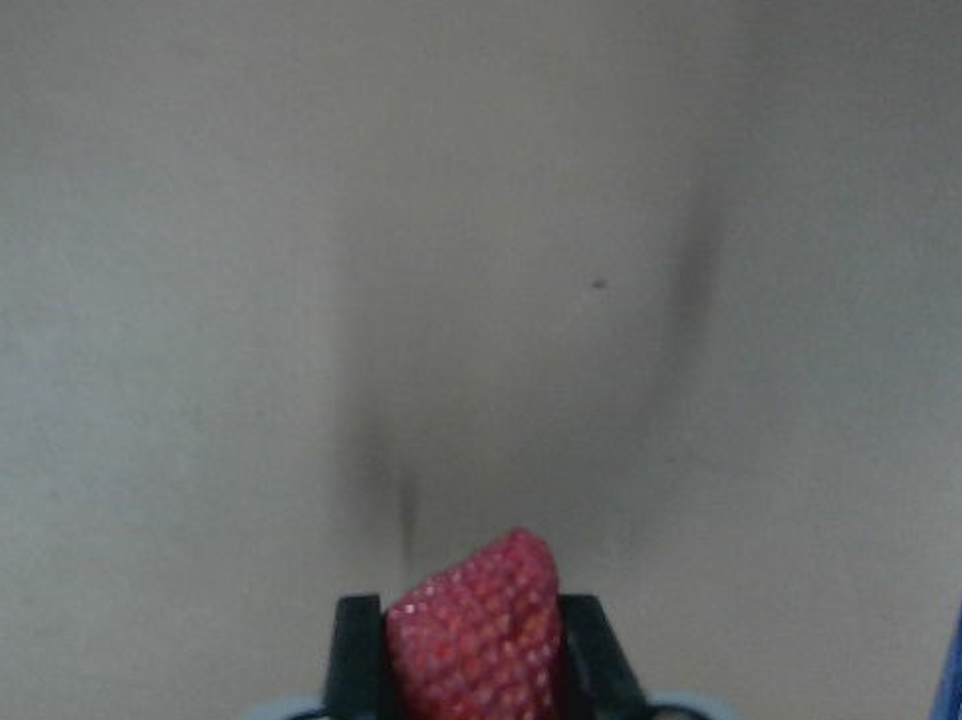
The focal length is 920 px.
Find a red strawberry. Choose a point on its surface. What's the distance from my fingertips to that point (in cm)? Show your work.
Where the fingertips would meet: pixel (467, 653), depth: about 16.0 cm
Red strawberry: pixel (477, 631), depth: about 13.5 cm
Ahead = object depth - fingertip depth = 13.5 - 16.0 = -2.5 cm
Right of the fingertips: about -0.1 cm
Down from the fingertips: about -1.2 cm
Straight-line distance = sqrt(ahead^2 + right^2 + down^2) = sqrt((-2.5)^2 + (-0.1)^2 + (-1.2)^2) = 2.8 cm
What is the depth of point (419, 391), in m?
0.192
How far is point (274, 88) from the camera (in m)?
0.178
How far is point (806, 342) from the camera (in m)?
0.190
